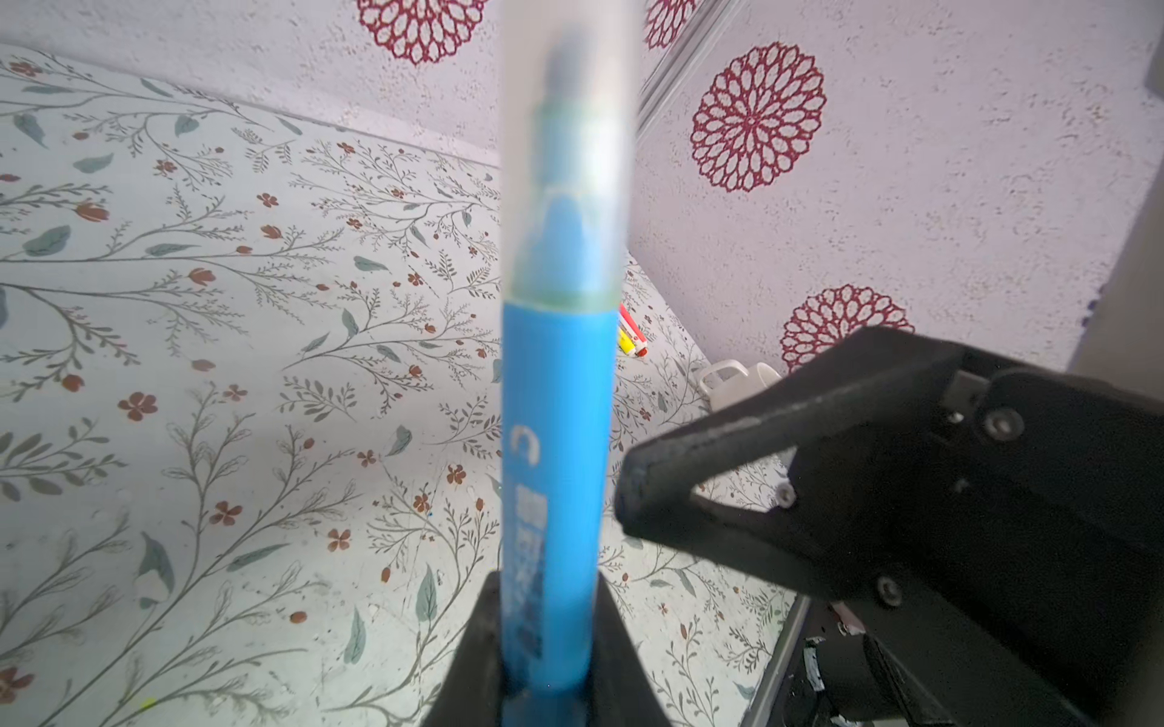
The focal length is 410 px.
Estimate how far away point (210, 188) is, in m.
0.349
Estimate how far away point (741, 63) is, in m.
0.686
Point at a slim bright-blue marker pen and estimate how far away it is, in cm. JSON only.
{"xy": [571, 43], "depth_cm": 3.9}
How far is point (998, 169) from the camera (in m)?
0.501
